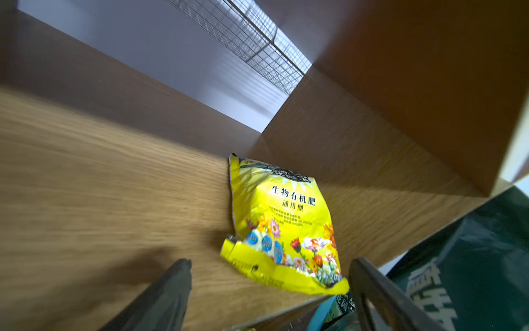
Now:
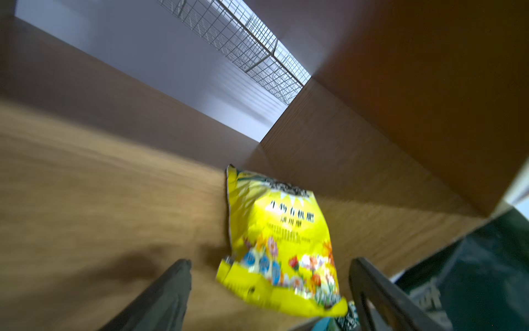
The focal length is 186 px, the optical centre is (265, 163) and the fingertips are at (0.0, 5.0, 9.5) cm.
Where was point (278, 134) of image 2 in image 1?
[280, 123]
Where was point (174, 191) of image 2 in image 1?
[178, 178]
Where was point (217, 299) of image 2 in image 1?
[222, 276]
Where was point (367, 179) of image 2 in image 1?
[369, 164]
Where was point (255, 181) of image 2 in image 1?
[257, 168]
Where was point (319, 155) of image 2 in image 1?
[321, 142]
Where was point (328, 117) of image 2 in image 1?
[329, 105]
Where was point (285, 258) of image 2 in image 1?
[287, 240]
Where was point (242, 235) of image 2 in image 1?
[245, 217]
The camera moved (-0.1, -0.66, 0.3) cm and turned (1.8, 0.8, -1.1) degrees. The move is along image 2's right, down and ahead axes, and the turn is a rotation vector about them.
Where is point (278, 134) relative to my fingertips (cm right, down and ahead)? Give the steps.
Match in image 1: (280, 123)
Lens distortion: small
Corrected for the turn = (280, 123) rotated by (-1.8, -0.8, 1.1) degrees = (278, 129)
Shift in y = 129 - 134 = -5 px, too small to triangulate
Depth by eye ≈ 30.3 cm
Right of the camera ≈ 2.1 cm
Down from the camera ≈ -4.4 cm
From the fingertips = (right, down, depth) - fingertips = (2.1, -4.4, 30.3) - (0.0, 5.0, 9.5) = (2.1, -9.4, 20.8) cm
Between the fingers? no
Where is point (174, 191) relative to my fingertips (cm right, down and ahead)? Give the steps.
Match in image 1: (178, 178)
Lens distortion: small
Corrected for the turn = (178, 178) rotated by (-1.8, -0.8, 1.1) degrees = (174, 182)
Shift in y = 182 - 191 = -9 px, too small to triangulate
Depth by eye ≈ 14.9 cm
Right of the camera = (x - centre x) · depth / focal length = (174 - 265) · 14.9 / 186 = -7.3 cm
Down from the camera = (y - centre y) · depth / focal length = (191 - 163) · 14.9 / 186 = 2.2 cm
From the fingertips = (right, down, depth) - fingertips = (-7.3, 2.2, 14.9) - (0.0, 5.0, 9.5) = (-7.3, -2.8, 5.4) cm
Between the fingers? no
